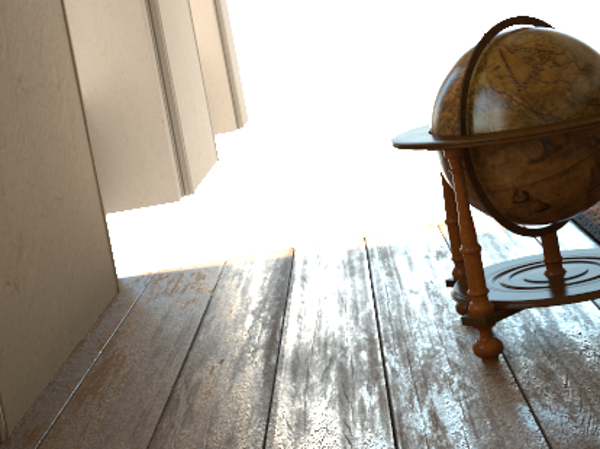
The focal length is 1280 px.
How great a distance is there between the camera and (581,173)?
219 inches

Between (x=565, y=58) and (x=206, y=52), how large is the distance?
15.5 metres

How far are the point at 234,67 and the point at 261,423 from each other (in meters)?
16.6

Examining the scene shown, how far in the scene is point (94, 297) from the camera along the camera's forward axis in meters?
8.10

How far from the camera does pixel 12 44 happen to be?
704cm

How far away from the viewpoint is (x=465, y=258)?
5621 millimetres

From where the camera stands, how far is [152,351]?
6949mm

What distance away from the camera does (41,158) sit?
7.29 m

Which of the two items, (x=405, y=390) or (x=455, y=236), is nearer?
(x=405, y=390)

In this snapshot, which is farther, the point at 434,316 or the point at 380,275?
the point at 380,275

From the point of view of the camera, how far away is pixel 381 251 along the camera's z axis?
28.2ft

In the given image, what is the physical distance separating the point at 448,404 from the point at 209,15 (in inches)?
632

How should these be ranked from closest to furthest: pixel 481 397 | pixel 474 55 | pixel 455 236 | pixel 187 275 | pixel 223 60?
pixel 481 397, pixel 474 55, pixel 455 236, pixel 187 275, pixel 223 60

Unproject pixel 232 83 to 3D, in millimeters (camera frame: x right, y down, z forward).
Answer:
(-1119, -2342, 21169)

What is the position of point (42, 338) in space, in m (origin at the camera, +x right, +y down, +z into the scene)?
(-1.34, 0.59, 6.71)

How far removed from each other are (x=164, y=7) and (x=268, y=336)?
304 inches

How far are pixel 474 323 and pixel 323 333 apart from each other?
1215mm

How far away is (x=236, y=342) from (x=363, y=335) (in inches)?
28.3

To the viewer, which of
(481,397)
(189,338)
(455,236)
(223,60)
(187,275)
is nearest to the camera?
(481,397)

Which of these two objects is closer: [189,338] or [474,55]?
[474,55]

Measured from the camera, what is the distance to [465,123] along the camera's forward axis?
221 inches

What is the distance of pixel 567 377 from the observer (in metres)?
5.27

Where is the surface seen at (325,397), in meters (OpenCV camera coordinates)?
(0.11, 0.74, 5.58)
